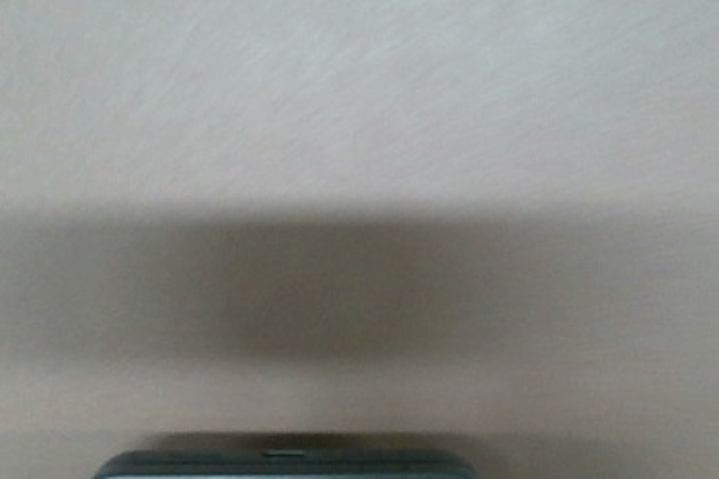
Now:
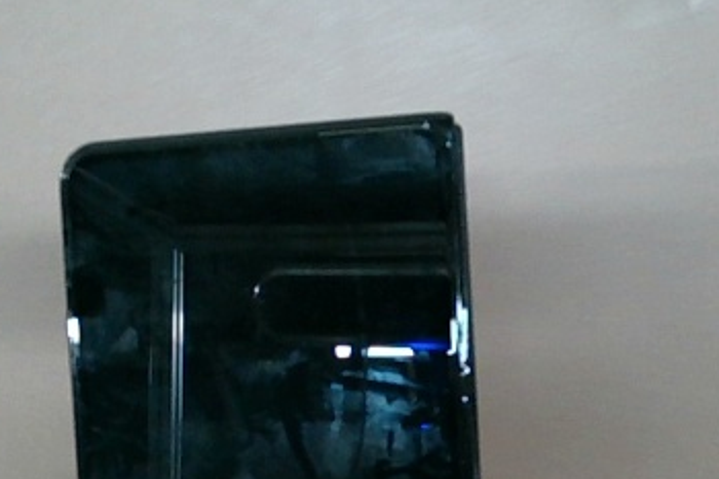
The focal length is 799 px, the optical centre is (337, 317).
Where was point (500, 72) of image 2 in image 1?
out of view
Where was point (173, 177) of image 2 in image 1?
moved
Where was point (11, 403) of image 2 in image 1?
out of view
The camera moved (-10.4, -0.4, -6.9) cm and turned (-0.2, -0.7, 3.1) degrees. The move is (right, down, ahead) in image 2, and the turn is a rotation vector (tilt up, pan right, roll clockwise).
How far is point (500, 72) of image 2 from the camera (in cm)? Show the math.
Same point in image 1: out of view, so can't triangulate
Depth by eye ~ 21.2 cm
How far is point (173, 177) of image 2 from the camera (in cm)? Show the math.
Same point in image 1: it moved, so can't triangulate
Depth by eye ~ 13.4 cm
